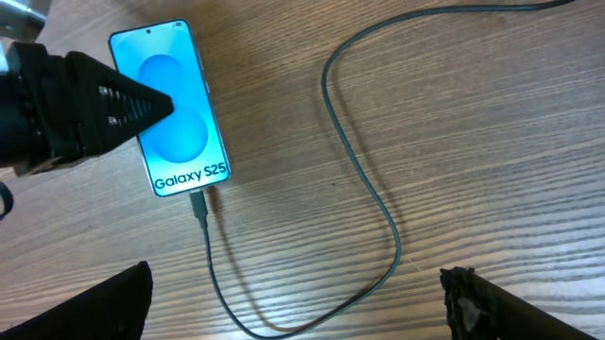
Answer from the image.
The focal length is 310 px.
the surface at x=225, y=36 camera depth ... 27cm
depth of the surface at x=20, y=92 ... 18cm
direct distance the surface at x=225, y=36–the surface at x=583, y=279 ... 35cm
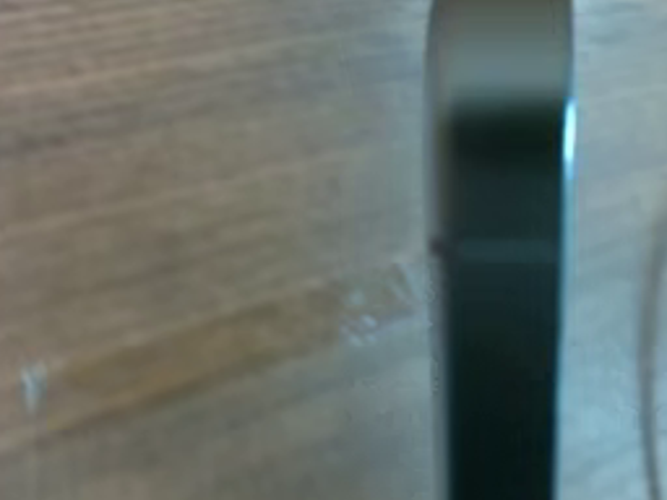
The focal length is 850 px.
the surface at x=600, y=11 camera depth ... 21cm
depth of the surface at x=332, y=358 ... 20cm
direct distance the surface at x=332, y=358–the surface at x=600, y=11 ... 11cm
